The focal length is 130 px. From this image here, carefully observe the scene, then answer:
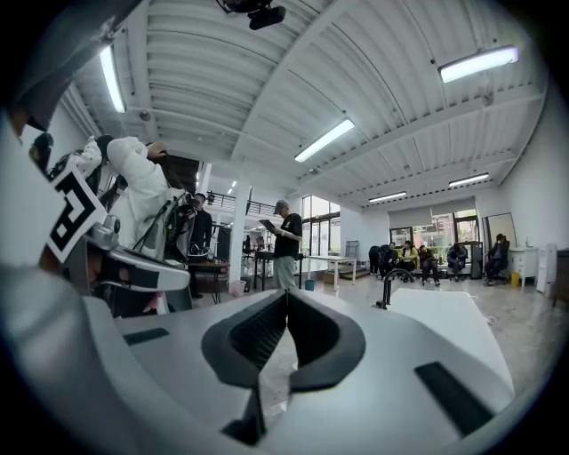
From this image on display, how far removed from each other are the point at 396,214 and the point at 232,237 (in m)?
5.695

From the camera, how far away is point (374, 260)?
4.439m

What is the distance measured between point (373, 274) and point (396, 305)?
178.35 inches

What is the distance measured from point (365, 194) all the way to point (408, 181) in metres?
1.473

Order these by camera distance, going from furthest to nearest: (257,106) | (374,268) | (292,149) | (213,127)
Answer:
(374,268) > (292,149) > (213,127) > (257,106)

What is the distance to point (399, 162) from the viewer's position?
242.7cm

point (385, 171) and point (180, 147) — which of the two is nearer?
point (180, 147)

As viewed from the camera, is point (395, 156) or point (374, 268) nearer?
point (395, 156)

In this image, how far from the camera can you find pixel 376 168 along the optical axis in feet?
9.366

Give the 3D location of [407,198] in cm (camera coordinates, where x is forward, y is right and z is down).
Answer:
(391.8, 449.7, -96.4)

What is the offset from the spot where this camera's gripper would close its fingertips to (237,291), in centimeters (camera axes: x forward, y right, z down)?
(223.5, -90.1, 121.3)

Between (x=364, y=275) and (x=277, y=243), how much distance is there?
13.652 feet

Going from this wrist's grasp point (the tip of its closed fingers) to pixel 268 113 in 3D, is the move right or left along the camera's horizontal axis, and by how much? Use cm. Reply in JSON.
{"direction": "left", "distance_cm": 25.1}

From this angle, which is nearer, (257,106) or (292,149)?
(257,106)

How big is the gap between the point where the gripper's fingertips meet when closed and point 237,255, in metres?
2.824

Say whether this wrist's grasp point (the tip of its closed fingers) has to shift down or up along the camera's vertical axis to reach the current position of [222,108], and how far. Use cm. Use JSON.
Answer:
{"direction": "up", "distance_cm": 186.3}

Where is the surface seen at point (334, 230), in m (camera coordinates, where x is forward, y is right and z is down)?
(5.562, 2.106, 0.250)

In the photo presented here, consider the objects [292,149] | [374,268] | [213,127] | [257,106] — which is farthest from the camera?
[374,268]

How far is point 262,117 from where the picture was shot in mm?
1837

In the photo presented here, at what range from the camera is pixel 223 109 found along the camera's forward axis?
5.329ft

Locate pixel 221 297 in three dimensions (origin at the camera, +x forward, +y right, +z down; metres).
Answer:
(2.175, -1.171, 1.337)

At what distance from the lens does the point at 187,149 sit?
2236 millimetres

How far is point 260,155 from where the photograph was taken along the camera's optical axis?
2.871 metres

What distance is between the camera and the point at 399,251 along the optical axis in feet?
12.360

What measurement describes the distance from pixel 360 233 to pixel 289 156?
4.414m

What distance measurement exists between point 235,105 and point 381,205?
5.673 meters

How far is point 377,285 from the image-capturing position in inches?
124.38
